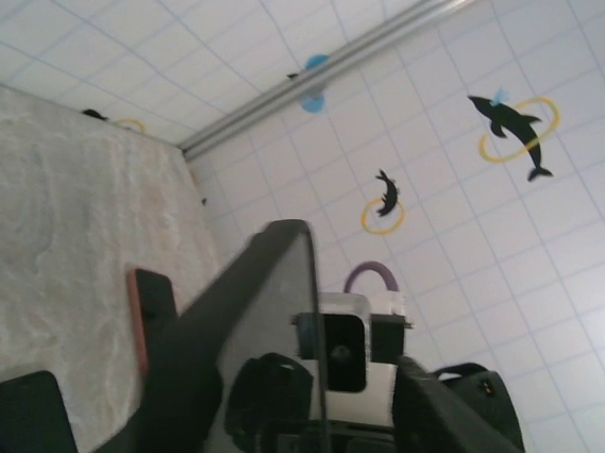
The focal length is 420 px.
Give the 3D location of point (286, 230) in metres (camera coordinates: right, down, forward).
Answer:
(-0.004, 0.001, 0.099)

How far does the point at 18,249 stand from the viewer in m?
0.392

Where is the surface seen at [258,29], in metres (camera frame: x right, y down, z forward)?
(-0.063, -0.286, 0.609)

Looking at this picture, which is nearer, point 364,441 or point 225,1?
point 364,441

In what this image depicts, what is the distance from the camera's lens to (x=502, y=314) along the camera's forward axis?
71.9 cm

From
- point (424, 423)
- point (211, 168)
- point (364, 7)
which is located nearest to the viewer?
point (424, 423)

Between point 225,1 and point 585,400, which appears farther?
point 585,400

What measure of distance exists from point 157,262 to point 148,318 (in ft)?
0.355

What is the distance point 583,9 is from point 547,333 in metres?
0.535

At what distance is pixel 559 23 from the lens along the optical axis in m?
0.695

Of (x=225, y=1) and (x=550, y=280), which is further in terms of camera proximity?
(x=550, y=280)

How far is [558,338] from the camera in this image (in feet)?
2.282

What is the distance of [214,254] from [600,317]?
2.161ft

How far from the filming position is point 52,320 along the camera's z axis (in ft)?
1.282

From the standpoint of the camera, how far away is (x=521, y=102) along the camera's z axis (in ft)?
2.333

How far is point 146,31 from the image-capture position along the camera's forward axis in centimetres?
51.4

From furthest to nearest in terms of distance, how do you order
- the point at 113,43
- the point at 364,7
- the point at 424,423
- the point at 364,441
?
the point at 364,7
the point at 113,43
the point at 364,441
the point at 424,423

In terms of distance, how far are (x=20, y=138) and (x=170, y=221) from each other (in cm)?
24.7

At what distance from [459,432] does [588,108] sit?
0.797m

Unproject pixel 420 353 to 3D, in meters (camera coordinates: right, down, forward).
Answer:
(0.215, 0.231, 0.753)

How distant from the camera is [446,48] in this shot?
0.743m

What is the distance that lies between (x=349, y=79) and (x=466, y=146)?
0.247 m

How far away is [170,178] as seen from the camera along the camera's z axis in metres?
0.722
